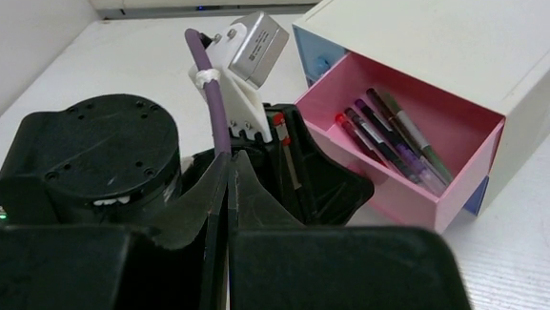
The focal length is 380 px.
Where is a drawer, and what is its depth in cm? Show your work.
Location: (461, 129)
Opposite edges: (297, 103), (484, 183)
Apparent size = √((484 − 297)² + (183 − 103)²) = 203 px
Physical size ≈ 17.4 cm
Depth = focal length × physical size ÷ apparent size = 380 × 17.4 ÷ 203 = 32.6 cm
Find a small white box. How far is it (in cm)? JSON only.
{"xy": [461, 29], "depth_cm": 33.7}
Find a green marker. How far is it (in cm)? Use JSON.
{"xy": [409, 129], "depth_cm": 35.9}
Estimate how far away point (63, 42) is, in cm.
91.1
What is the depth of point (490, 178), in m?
0.331
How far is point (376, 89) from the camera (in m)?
0.404
